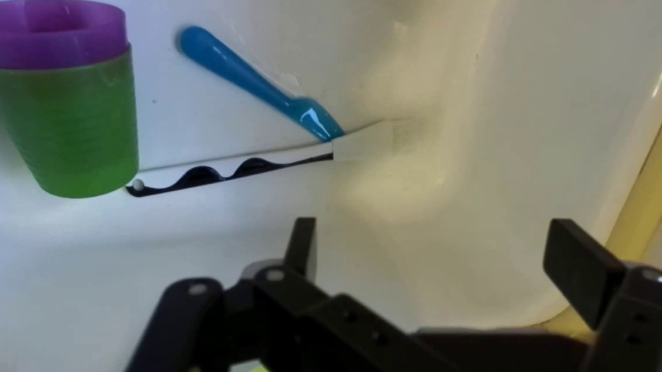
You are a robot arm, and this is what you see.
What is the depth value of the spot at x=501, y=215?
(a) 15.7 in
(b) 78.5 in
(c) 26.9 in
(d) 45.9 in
a
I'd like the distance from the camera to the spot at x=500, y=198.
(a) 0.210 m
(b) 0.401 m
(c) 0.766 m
b
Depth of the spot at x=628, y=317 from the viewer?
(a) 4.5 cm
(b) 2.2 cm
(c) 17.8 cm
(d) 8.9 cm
d
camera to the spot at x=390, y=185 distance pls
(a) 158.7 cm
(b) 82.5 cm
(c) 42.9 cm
c
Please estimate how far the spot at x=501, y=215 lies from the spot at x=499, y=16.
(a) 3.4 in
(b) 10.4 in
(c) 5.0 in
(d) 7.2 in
d
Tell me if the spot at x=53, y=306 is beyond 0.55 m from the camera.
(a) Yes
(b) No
b
